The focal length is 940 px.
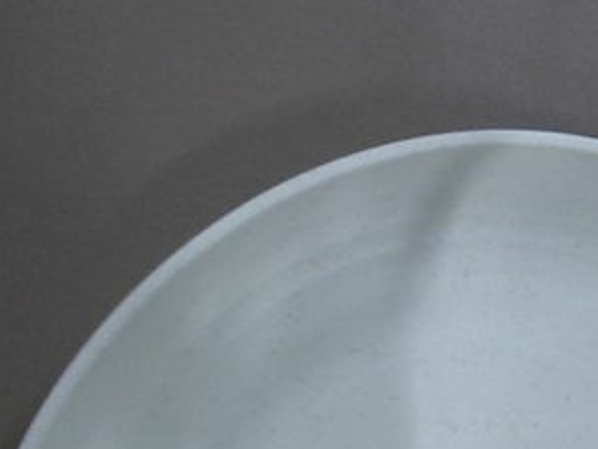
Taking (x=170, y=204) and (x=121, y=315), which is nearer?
(x=121, y=315)

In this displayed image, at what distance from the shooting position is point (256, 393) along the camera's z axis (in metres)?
0.192

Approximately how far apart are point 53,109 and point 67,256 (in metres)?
0.031

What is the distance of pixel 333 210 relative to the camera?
18.4cm

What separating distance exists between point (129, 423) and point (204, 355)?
19mm

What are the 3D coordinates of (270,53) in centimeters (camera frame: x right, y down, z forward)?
(-0.6, -3.8, 21.0)

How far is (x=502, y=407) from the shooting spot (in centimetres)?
19.9

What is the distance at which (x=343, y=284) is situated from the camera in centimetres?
19.2

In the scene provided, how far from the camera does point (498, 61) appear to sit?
0.706ft

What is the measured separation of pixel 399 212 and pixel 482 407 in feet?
0.155

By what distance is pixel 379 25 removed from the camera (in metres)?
0.213

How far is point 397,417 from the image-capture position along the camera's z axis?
196mm

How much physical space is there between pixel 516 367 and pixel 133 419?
81 millimetres

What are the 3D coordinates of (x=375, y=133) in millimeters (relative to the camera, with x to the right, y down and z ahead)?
(17, -20, 210)

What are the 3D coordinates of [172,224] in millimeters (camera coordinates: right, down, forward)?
(-27, 0, 202)

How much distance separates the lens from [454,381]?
19.9cm

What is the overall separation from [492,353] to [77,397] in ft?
0.284

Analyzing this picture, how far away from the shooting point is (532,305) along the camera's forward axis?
0.656 feet

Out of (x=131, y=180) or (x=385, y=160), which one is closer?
(x=385, y=160)

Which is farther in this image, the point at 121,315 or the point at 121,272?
the point at 121,272

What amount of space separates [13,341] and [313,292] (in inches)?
2.43
